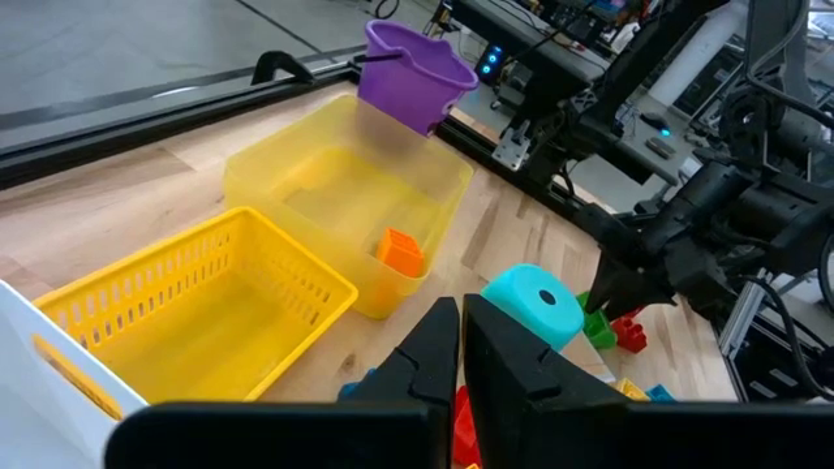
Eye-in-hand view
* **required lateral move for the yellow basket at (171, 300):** left
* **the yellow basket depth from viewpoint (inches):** 11.6
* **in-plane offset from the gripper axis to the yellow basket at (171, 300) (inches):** left 7.3, down 3.4
